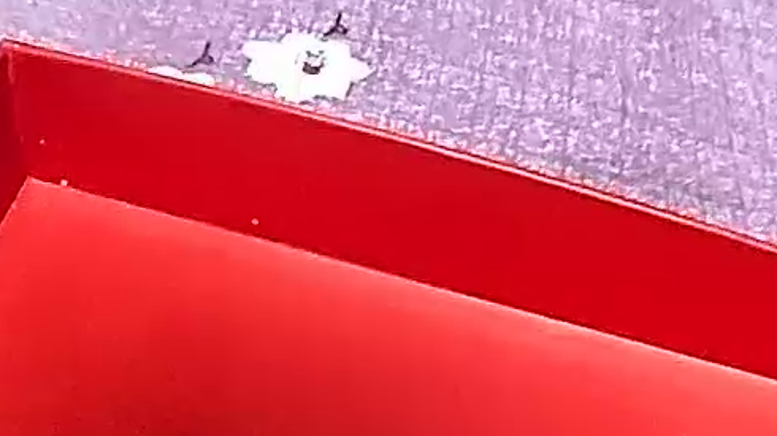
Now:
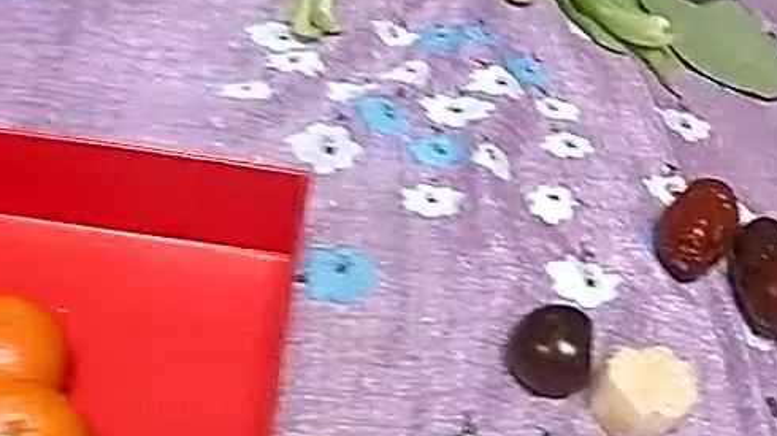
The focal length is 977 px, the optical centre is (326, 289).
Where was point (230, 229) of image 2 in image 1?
out of view
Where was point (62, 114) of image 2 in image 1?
[690, 145]
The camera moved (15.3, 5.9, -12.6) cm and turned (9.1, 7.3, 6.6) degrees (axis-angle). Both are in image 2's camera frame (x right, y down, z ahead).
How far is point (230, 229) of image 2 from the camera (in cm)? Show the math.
Match in image 1: out of view, so can't triangulate
Estimated depth ≈ 30.6 cm
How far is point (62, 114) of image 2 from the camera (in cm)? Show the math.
Match in image 1: (690, 145)
Lens distortion: too large to triangulate
Estimated depth ≈ 35.3 cm
